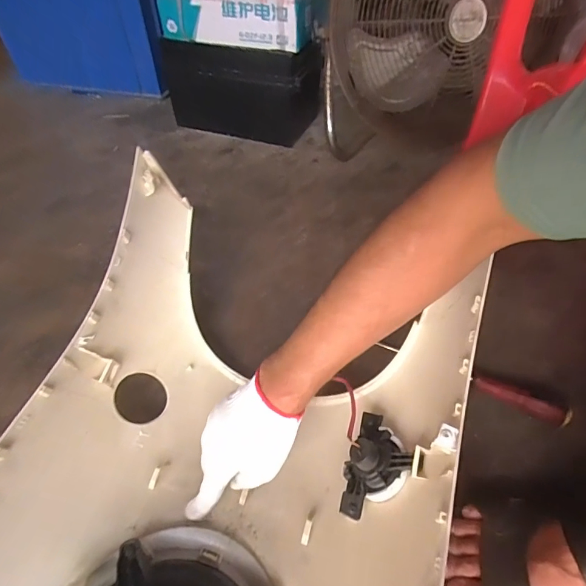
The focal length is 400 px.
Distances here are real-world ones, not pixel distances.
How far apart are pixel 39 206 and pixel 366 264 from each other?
817 millimetres

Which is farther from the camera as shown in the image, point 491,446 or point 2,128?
point 2,128

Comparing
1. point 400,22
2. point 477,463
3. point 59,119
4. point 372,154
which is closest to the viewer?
point 477,463

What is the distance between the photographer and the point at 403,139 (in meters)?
0.973

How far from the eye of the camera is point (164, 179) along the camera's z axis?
51.6 cm

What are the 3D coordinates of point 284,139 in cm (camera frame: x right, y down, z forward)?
(-2.4, -41.9, 109.6)

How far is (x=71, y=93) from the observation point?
1249mm

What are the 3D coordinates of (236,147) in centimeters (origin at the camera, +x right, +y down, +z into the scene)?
(-14.1, -36.2, 100.2)

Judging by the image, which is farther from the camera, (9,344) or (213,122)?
(213,122)

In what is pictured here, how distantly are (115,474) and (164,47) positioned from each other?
36.45 inches

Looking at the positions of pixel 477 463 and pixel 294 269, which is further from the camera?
pixel 294 269

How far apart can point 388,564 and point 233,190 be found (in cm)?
74.0

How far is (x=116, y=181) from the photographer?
0.895 meters

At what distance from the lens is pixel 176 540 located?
40.2cm

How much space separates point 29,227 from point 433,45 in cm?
86.5

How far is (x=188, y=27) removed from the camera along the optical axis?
2.919ft

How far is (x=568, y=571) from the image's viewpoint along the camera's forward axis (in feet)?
1.133

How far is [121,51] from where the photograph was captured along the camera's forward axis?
113.4 centimetres

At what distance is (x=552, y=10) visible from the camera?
0.883m

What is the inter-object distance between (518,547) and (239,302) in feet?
1.495

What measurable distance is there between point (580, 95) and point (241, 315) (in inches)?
19.19

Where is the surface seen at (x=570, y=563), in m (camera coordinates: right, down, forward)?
(0.239, 0.233, 0.347)

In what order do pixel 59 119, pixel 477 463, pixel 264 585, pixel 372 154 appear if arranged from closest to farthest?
pixel 264 585
pixel 477 463
pixel 372 154
pixel 59 119
